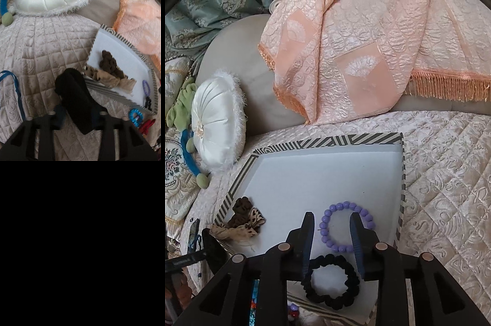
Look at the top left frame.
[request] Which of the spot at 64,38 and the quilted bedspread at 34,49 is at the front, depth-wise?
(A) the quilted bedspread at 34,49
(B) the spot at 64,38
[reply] A
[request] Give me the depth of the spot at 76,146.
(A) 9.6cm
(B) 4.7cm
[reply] A
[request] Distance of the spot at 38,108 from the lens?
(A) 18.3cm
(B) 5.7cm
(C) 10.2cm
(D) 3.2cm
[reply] C
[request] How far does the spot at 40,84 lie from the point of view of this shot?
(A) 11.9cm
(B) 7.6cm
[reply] A
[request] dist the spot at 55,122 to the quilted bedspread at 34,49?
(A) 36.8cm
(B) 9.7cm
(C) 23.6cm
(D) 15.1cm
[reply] D
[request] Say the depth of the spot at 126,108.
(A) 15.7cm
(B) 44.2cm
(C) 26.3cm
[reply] A
